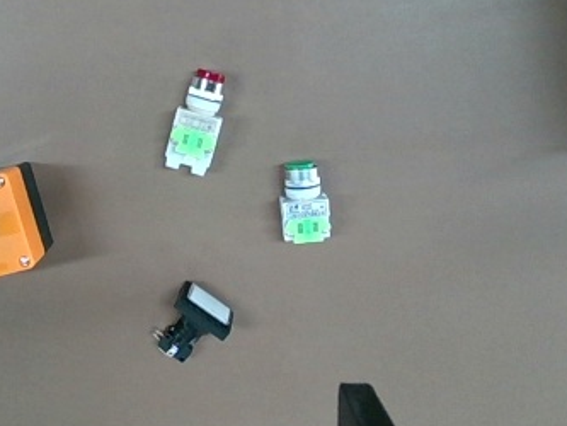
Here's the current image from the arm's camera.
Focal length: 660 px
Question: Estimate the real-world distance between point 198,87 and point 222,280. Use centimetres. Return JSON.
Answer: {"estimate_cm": 16.7}

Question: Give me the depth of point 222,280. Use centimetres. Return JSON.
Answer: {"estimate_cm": 57.0}

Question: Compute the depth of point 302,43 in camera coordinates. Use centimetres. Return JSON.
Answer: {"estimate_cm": 53.1}

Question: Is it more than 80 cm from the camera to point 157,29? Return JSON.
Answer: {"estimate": false}

